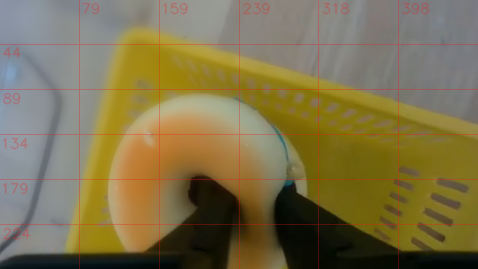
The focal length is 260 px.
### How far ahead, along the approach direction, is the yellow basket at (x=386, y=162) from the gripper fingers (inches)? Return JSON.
{"value_in": 1.3}

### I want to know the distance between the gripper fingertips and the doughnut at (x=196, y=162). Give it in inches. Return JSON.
{"value_in": 1.2}

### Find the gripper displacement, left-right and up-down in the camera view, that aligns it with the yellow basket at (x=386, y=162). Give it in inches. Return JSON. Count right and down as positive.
{"right_in": 3.0, "down_in": 0.0}

